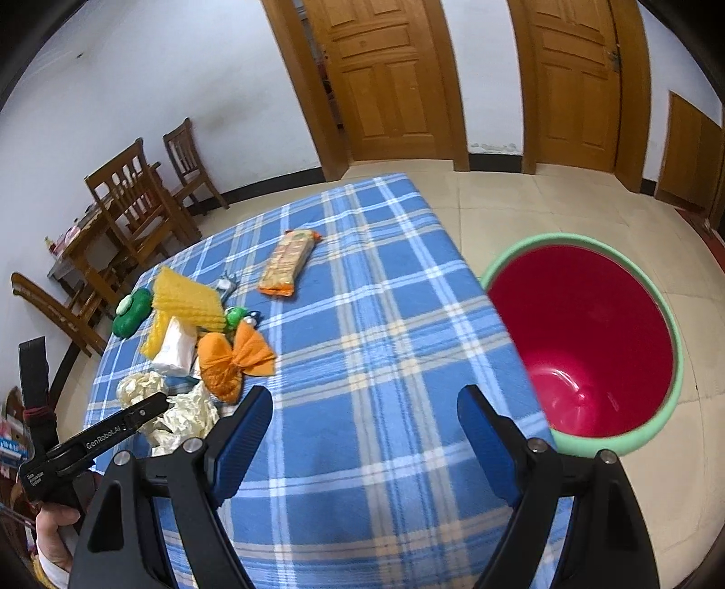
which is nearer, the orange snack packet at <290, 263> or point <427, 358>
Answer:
point <427, 358>
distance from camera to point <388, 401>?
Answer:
about 0.180 metres
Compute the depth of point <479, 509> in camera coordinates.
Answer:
about 0.120 metres
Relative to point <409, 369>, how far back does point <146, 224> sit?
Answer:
about 0.902 metres
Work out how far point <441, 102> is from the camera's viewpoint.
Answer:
about 1.344 metres
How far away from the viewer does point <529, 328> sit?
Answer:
about 0.367 metres
